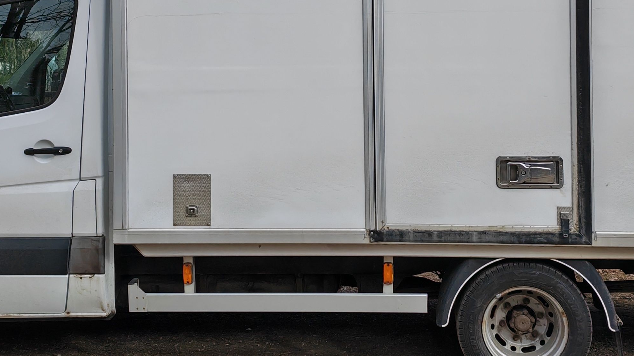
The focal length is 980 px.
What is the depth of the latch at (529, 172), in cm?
492.4
